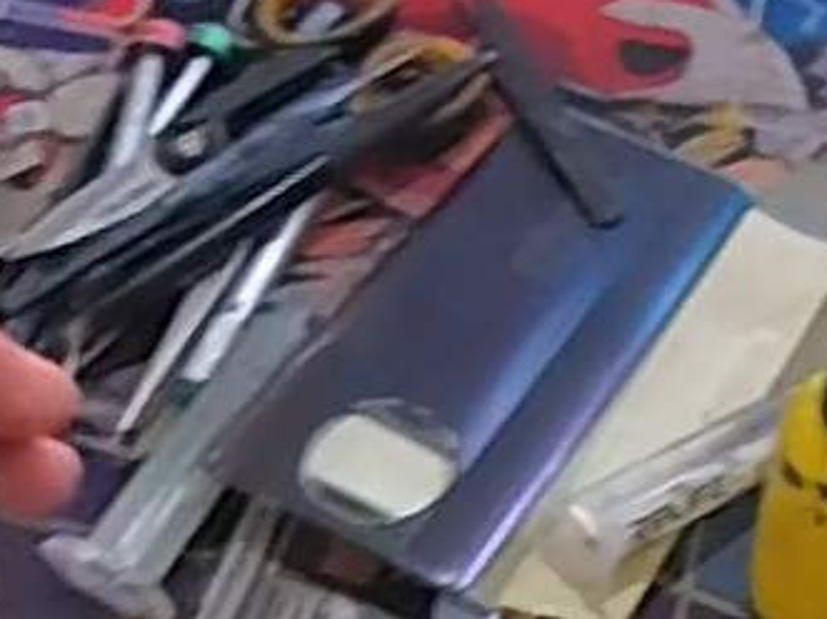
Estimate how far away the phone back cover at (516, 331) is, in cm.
44.3
